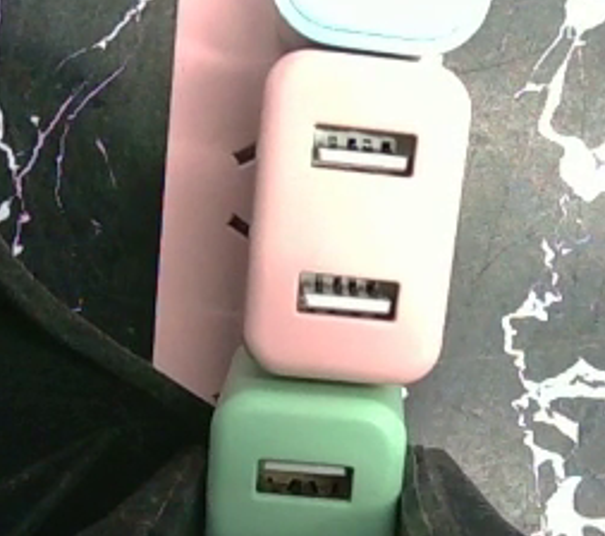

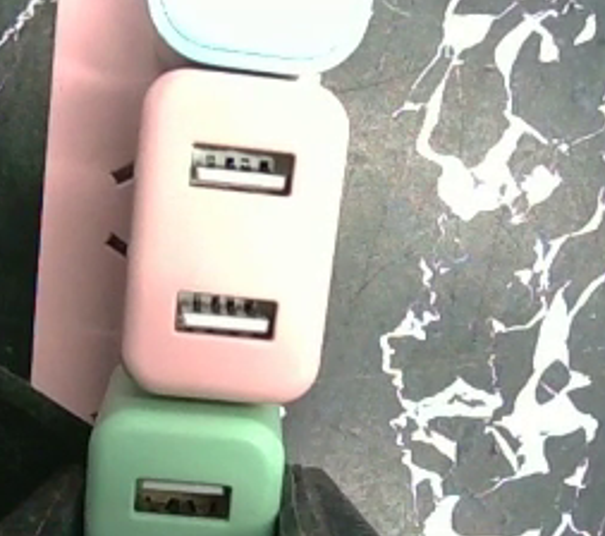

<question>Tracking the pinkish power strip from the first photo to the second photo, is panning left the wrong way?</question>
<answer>no</answer>
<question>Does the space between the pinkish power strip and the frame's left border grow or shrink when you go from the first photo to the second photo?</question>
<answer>shrink</answer>
